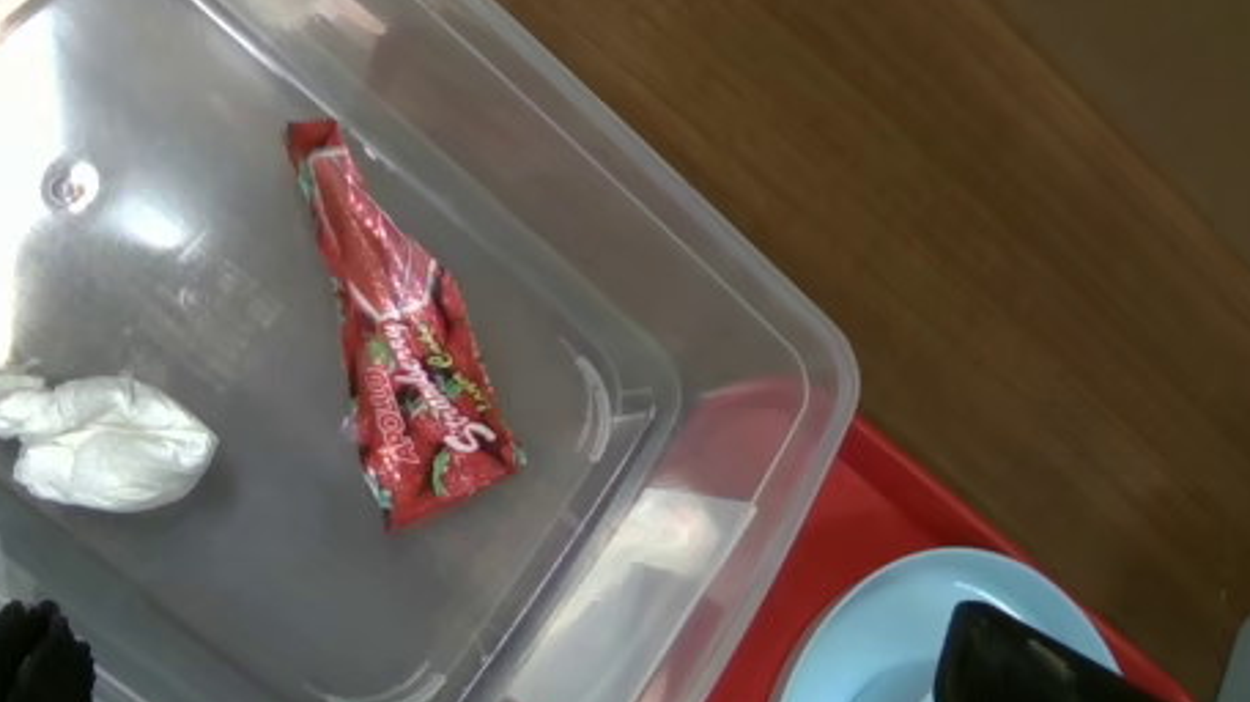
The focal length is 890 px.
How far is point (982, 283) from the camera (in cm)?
40.7
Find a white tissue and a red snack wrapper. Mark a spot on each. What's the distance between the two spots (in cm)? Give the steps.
White tissue: at (113, 445), depth ≈ 24.7 cm
Red snack wrapper: at (437, 440), depth ≈ 29.6 cm
Gap in the image plane ≈ 8.6 cm
Depth gap = 29.6 - 24.7 = 4.9 cm
Straight-line distance = sqrt(gap in the image plane^2 + depth gap^2) = sqrt(8.6^2 + 4.9^2) = 9.9 cm
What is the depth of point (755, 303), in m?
0.251
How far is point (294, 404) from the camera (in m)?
0.295
